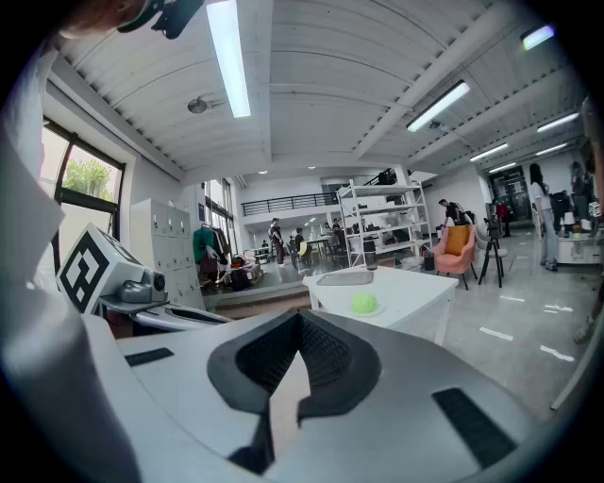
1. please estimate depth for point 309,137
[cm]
226.9 cm
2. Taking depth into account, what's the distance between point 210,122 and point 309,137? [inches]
64.4 in
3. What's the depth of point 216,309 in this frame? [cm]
203.2 cm
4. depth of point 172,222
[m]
1.561 m
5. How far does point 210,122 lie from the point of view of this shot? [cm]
144.5 cm
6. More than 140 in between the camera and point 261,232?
Yes
